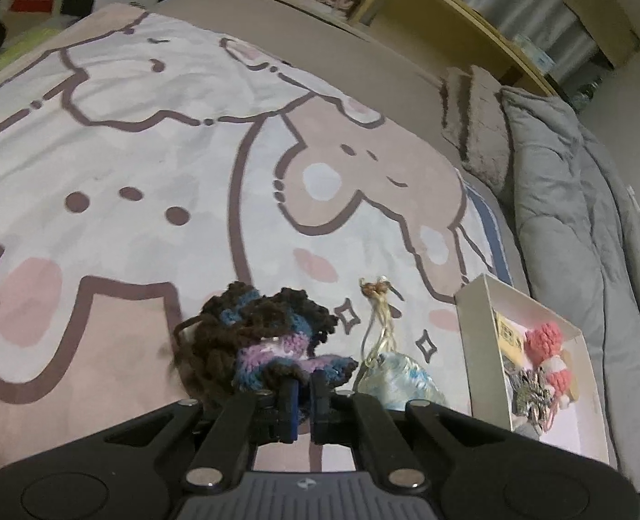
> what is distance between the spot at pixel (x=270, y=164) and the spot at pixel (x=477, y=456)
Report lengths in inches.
Approx. 12.7in.
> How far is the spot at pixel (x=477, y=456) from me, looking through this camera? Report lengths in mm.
Approx. 60mm.
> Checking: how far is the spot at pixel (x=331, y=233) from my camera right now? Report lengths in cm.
Approx. 33.3cm.
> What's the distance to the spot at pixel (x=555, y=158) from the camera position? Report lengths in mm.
Approx. 653mm.
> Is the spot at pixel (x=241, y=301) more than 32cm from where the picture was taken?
No.
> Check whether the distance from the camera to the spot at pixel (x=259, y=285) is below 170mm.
No.
